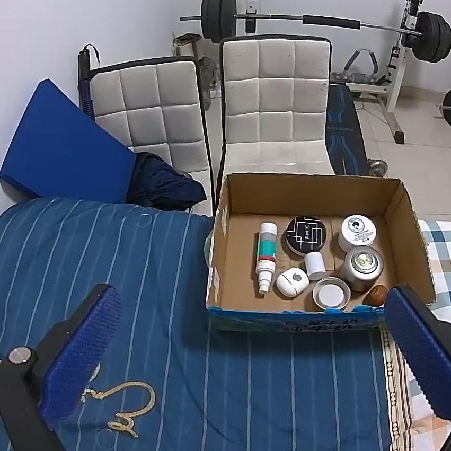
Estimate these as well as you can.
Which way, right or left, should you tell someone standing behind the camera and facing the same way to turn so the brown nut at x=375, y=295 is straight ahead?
right

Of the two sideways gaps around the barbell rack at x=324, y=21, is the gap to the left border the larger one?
yes

